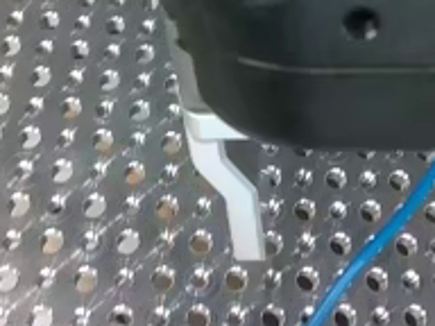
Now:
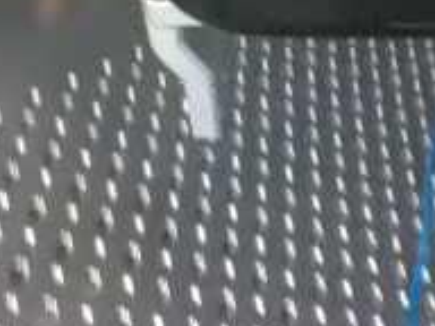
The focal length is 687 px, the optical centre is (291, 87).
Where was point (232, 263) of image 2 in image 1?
out of view
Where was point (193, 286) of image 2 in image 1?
out of view
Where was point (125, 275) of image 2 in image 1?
out of view
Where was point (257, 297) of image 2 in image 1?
out of view
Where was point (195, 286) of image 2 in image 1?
out of view
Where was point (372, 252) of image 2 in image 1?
out of view
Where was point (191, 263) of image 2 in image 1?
out of view
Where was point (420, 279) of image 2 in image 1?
out of view
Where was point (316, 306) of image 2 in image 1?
out of view
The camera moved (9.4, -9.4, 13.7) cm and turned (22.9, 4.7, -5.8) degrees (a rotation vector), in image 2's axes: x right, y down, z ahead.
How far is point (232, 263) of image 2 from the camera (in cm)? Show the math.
Same point in image 1: out of view, so can't triangulate
Depth by eye ≈ 30.7 cm
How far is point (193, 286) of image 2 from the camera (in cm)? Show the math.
Same point in image 1: out of view, so can't triangulate
Depth by eye ≈ 29.4 cm
